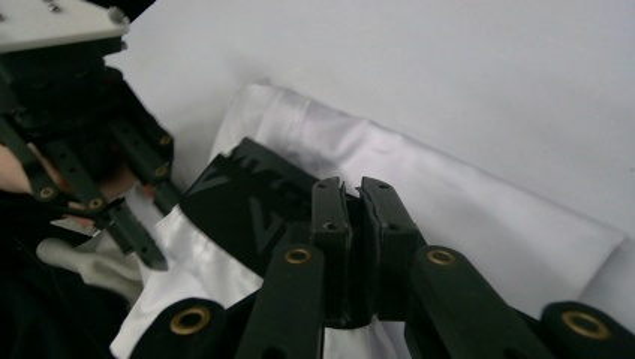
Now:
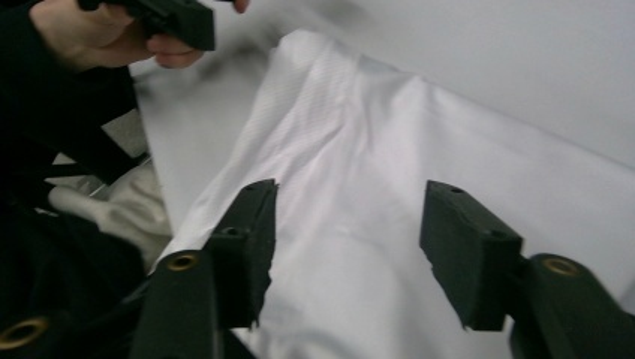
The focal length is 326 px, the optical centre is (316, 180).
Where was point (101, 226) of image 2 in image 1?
[85, 278]
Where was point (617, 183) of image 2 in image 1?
[548, 219]
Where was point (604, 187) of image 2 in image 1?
[536, 224]
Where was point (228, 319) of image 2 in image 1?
on the gripper
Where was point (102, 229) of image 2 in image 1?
[86, 281]
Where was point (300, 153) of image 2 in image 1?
hidden
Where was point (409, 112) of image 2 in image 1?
[358, 155]
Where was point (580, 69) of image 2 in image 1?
[511, 105]
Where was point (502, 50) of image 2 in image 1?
[441, 88]
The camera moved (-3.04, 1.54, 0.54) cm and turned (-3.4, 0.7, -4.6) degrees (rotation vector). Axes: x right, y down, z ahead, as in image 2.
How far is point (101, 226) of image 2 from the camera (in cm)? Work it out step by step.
Match in image 1: (85, 278)
Lens distortion: small
Corrected for the turn = (85, 278) rotated by (3.4, -0.7, 4.6) degrees = (76, 239)
Disparity in x = 76 − 101 = -25 px
Pixels from centre = 76 − 316 = -240 px
Depth = (focal length × move right − pixels from centre × move ahead) / disparity = (326 × (-3.04) − (-240) × 0.54) / (-25) = (-991.04 − (-129.6)) / (-25) = -861.44 / (-25) = 34.5 cm
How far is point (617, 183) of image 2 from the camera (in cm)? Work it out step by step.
Match in image 1: (548, 219)
Lens distortion: small
Corrected for the turn = (548, 219) rotated by (3.4, -0.7, 4.6) degrees = (537, 217)
Disparity in x = 537 − 617 = -80 px
Pixels from centre = 537 − 316 = 221 px
Depth = (focal length × move right − pixels from centre × move ahead) / disparity = (326 × (-3.04) − 221 × 0.54) / (-80) = (-991.04 − 119.34) / (-80) = -1110.38 / (-80) = 13.9 cm
